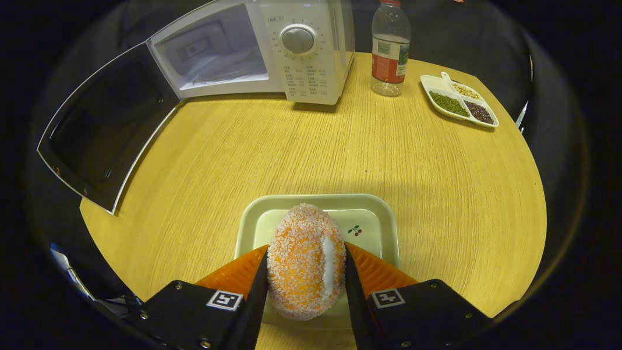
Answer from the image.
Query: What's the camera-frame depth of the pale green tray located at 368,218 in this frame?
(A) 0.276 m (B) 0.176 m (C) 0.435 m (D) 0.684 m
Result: B
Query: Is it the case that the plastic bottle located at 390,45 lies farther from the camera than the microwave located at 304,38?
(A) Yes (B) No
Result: A
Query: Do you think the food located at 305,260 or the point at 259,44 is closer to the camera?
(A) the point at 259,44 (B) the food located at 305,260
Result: B
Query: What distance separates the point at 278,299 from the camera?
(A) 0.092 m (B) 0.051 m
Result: A
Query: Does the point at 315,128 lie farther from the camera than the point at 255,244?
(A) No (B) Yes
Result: B
